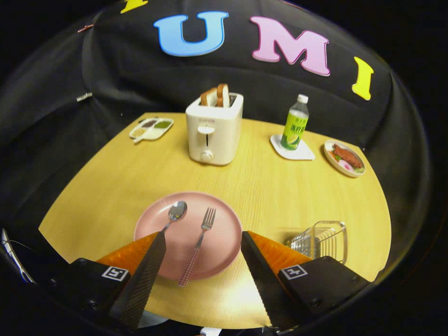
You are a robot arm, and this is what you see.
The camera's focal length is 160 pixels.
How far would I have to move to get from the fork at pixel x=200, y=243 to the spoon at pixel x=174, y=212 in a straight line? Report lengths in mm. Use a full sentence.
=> Going straight from the fork at pixel x=200, y=243 to the spoon at pixel x=174, y=212 covers 86mm.
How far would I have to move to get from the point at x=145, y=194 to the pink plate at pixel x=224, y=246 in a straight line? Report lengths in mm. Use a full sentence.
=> Going straight from the point at x=145, y=194 to the pink plate at pixel x=224, y=246 covers 227mm.
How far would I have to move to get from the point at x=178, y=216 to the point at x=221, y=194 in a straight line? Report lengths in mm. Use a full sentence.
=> Going straight from the point at x=178, y=216 to the point at x=221, y=194 covers 113mm.
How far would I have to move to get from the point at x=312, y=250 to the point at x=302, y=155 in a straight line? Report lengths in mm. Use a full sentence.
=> Going straight from the point at x=312, y=250 to the point at x=302, y=155 covers 362mm.
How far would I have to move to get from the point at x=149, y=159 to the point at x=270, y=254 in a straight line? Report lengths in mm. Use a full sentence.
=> Going straight from the point at x=149, y=159 to the point at x=270, y=254 covers 438mm.
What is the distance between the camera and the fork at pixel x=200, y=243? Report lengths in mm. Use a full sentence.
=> The distance between the lens and the fork at pixel x=200, y=243 is 252mm.
